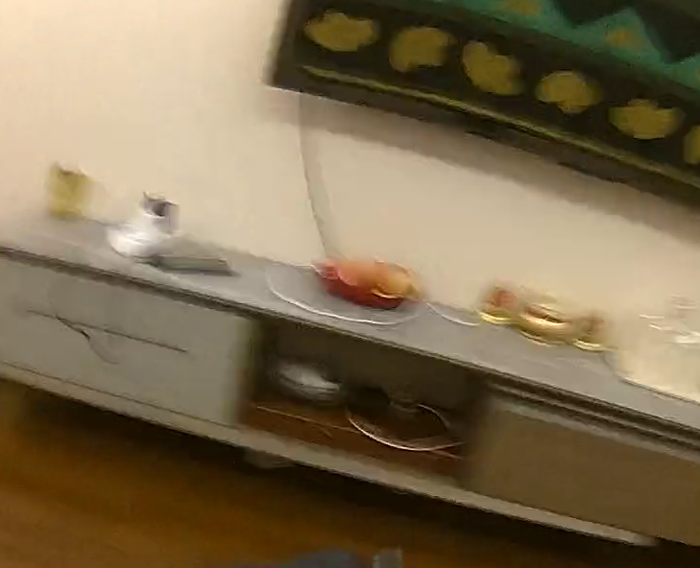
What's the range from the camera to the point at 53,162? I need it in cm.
Approximately 161.7 centimetres.

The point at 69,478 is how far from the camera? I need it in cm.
Estimated at 138.6 centimetres.

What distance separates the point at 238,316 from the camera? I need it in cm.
Looks like 124.8 centimetres.

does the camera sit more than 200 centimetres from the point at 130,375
No.

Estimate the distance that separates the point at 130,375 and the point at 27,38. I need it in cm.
Roughly 90.1 centimetres.

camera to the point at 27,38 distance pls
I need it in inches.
Looks like 61.2 inches.

